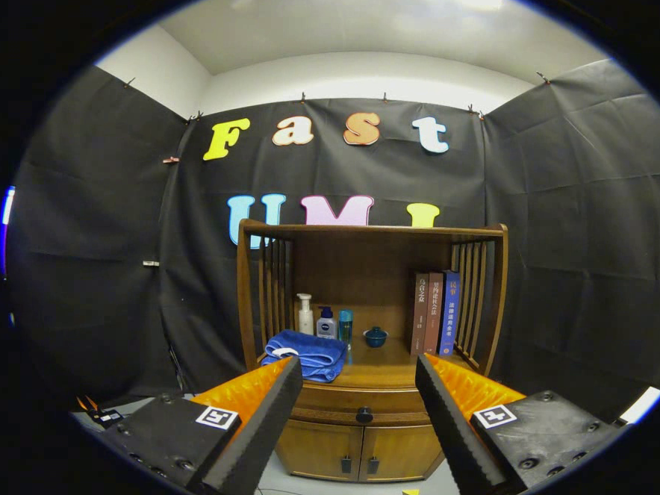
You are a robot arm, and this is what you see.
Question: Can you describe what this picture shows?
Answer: A fisheye view shows two gripper jaws with orange parts in front of a wooden cabinet with books, bottles, a small bowl and a blue towel, with colorful letters on the black backdrop behind it.

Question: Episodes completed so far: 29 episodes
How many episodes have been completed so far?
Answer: 29 episodes have been completed so far.

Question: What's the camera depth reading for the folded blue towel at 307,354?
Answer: In this image, the depth of the folded blue towel at 307,354 is roughly 50 cm.

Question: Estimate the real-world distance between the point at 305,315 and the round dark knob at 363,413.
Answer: The distance separating the point at 305,315 and the round dark knob at 363,413 is roughly 36 cm.

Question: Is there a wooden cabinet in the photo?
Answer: Yes, there is a wooden cabinet in the photo.

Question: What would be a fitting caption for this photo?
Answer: A gripper faces a wooden cabinet holding books, bottles and a towel in front of black drapes.

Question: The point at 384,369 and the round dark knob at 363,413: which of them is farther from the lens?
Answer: Of the point at 384,369 and the round dark knob at 363,413, the one farther from the camera is the point at 384,369.

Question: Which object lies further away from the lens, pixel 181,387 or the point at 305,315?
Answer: As for pixel 181,387 and the point at 305,315, the farther away is pixel 181,387.

